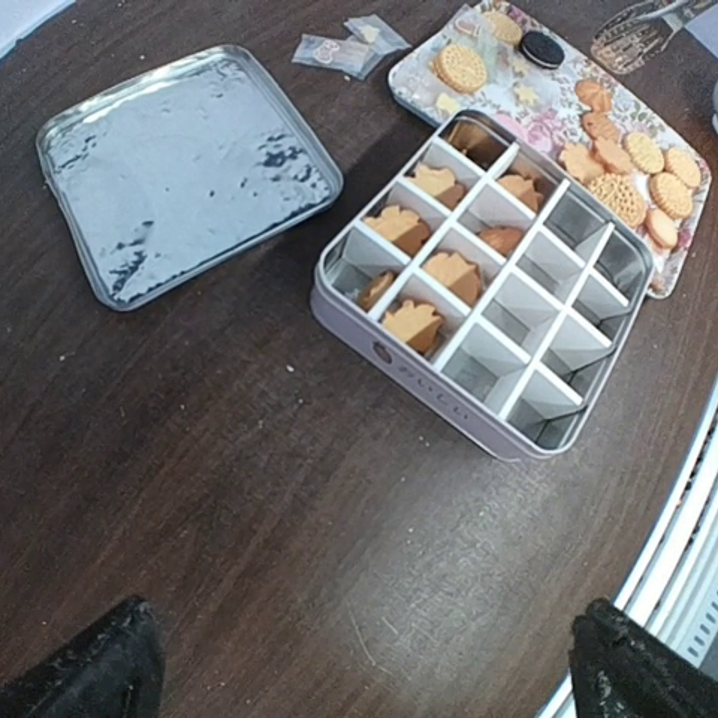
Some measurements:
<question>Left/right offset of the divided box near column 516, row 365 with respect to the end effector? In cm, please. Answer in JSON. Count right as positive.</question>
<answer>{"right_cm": 9.0}</answer>
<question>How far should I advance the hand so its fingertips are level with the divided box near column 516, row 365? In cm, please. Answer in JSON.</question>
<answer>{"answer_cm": 20.8}</answer>
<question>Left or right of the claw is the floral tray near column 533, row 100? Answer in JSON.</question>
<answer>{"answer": "right"}</answer>
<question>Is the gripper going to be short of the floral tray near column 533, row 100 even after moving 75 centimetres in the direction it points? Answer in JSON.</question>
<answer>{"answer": false}</answer>
